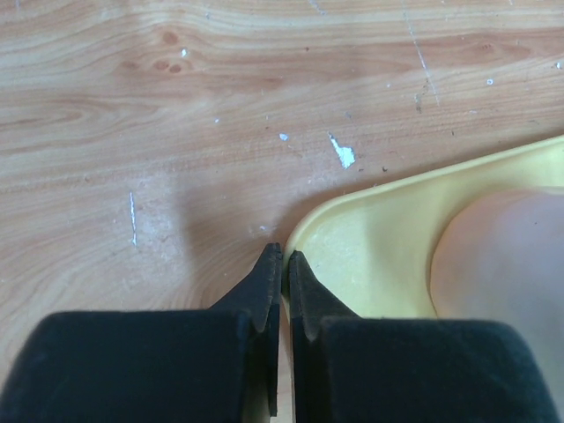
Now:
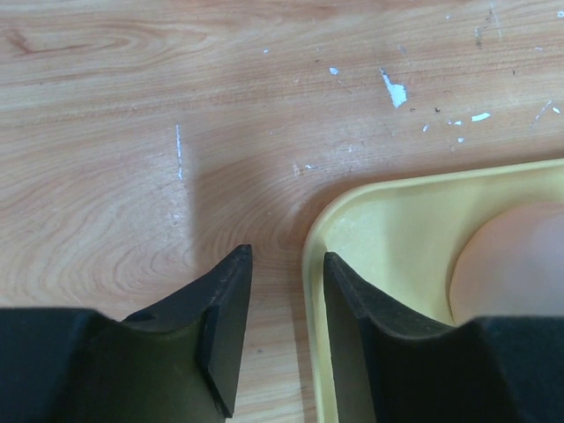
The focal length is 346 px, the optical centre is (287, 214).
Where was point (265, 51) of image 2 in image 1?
[216, 120]
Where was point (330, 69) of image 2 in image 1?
[280, 135]
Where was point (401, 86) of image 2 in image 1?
[349, 149]
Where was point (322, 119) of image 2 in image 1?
[274, 182]
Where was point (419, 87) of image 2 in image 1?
[366, 149]
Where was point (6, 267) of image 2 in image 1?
out of view
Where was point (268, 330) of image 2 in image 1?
hidden
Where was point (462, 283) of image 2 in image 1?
hidden
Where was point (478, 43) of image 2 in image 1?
[418, 108]
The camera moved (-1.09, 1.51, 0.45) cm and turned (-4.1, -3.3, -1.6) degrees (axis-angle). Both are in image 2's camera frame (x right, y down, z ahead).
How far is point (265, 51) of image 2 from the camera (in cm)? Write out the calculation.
Match in image 1: (216, 120)
Lens distortion: small
With the camera's turn undone = (216, 120) rotated by (4.1, 3.3, 1.6) degrees = (238, 92)
Disparity in y = 92 − 51 = 41 px
Pixels from centre = 92 − 214 = -122 px
Depth = (focal length × move down − pixels from centre × move ahead) / disparity = (346 × 1.51 − (-122) × 0.45) / 41 = (522.46 − (-54.9)) / 41 = 577.36 / 41 = 14.1 cm
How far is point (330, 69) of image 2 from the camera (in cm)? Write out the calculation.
Match in image 1: (280, 135)
Lens distortion: small
With the camera's turn undone = (280, 135) rotated by (4.1, 3.3, 1.6) degrees = (303, 109)
Disparity in y = 109 − 69 = 40 px
Pixels from centre = 109 − 214 = -105 px
Depth = (focal length × move down − pixels from centre × move ahead) / disparity = (346 × 1.51 − (-105) × 0.45) / 40 = (522.46 − (-47.25)) / 40 = 569.71 / 40 = 14.2 cm
